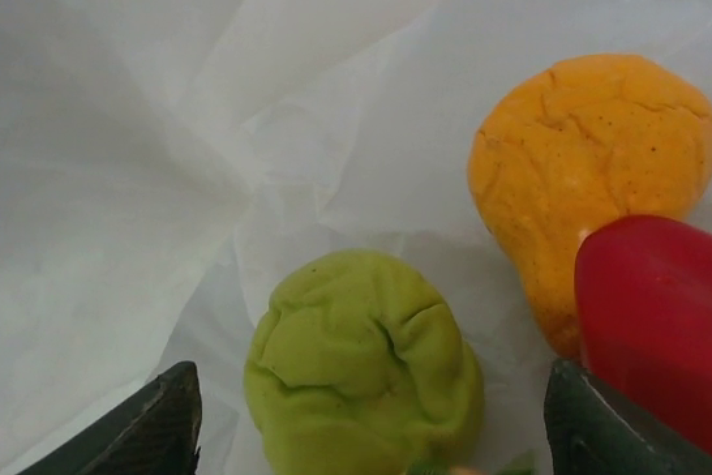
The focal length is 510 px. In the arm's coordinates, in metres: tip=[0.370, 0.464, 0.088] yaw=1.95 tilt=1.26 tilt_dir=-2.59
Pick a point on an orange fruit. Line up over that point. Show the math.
Orange fruit: at (593, 168)
Spot straight below the gripper: (466, 461)
Offset right in the picture ≈ 0.052 m
Offset up in the picture ≈ 0.054 m
Picture right, in the arm's axes = (cos(yaw), sin(yaw)) = (cos(1.95), sin(1.95)) = (-0.370, 0.929)
Picture up, in the arm's axes = (-sin(yaw), cos(yaw)) = (-0.929, -0.370)
Move = offset right × picture right + offset up × picture up = 0.052 × (-0.370, 0.929) + 0.054 × (-0.929, -0.370) = (-0.069, 0.028) m
Goal = tip + move = (0.370, 0.464) + (-0.069, 0.028) = (0.301, 0.492) m
Length of the move = √((-0.069)² + 0.028²) = 0.074 m
Lined up already (within 0.02 m)? 0.074 ≥ 0.02, so no
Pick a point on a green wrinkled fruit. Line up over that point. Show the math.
Green wrinkled fruit: at (360, 371)
Spot straight below the gripper: (466, 461)
Offset right in the picture ≈ -0.015 m
Offset up in the picture ≈ 0.016 m
Picture right, in the arm's axes = (cos(yaw), sin(yaw)) = (cos(1.95), sin(1.95)) = (-0.370, 0.929)
Picture up, in the arm's axes = (-sin(yaw), cos(yaw)) = (-0.929, -0.370)
Move = offset right × picture right + offset up × picture up = -0.015 × (-0.370, 0.929) + 0.016 × (-0.929, -0.370) = (-0.009, -0.020) m
Goal = tip + move = (0.370, 0.464) + (-0.009, -0.020) = (0.361, 0.444) m
Length of the move = √((-0.009)² + (-0.020)²) = 0.022 m
Lined up already (within 0.02 m)? 0.022 ≥ 0.02, so no
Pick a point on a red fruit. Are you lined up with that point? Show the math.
Red fruit: at (686, 332)
Spot straight below the gripper: (466, 461)
Offset right in the picture ≈ 0.055 m
Offset up in the picture ≈ 0.009 m
Picture right, in the arm's axes = (cos(yaw), sin(yaw)) = (cos(1.95), sin(1.95)) = (-0.370, 0.929)
Picture up, in the arm's axes = (-sin(yaw), cos(yaw)) = (-0.929, -0.370)
Move = offset right × picture right + offset up × picture up = 0.055 × (-0.370, 0.929) + 0.009 × (-0.929, -0.370) = (-0.029, 0.048) m
Goal = tip + move = (0.370, 0.464) + (-0.029, 0.048) = (0.341, 0.512) m
Length of the move = √((-0.029)² + 0.048²) = 0.056 m
Lined up (within 0.02 m)? 0.056 ≥ 0.02, so no
